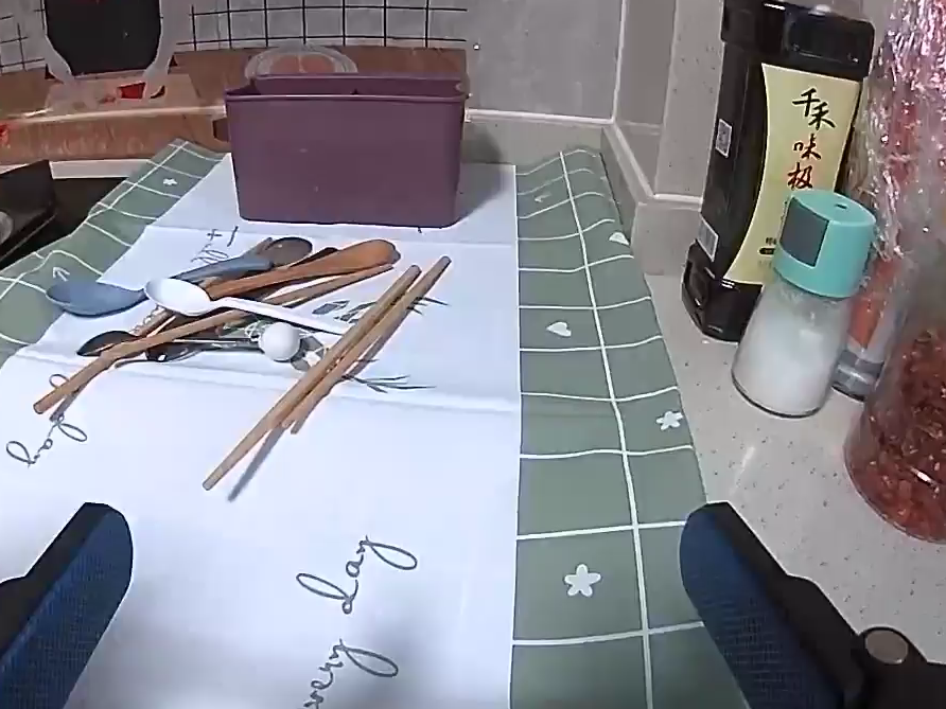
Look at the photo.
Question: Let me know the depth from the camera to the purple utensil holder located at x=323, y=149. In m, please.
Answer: about 0.483 m

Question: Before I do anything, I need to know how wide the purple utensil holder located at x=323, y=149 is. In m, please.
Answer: about 0.177 m

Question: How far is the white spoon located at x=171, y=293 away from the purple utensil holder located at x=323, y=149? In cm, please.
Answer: about 17.0 cm

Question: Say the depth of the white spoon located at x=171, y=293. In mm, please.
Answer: about 385 mm

